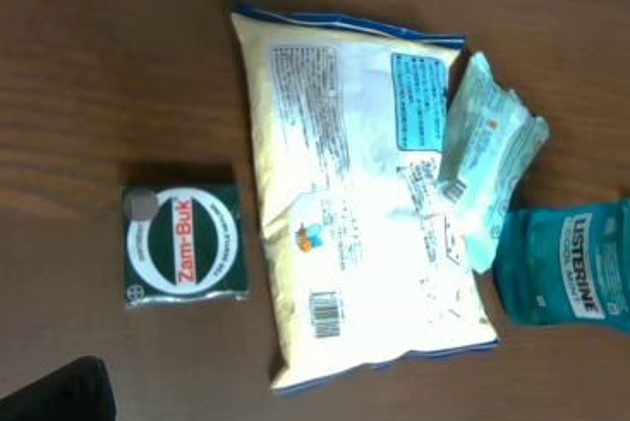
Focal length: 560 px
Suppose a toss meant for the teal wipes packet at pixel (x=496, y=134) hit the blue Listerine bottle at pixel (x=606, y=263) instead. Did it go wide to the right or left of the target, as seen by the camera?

right

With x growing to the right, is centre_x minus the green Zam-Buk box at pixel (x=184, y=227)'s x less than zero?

no

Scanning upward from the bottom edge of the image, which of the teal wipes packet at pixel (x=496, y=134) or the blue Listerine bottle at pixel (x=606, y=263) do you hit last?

the teal wipes packet

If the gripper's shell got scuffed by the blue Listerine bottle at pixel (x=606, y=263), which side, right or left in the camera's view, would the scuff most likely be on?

right

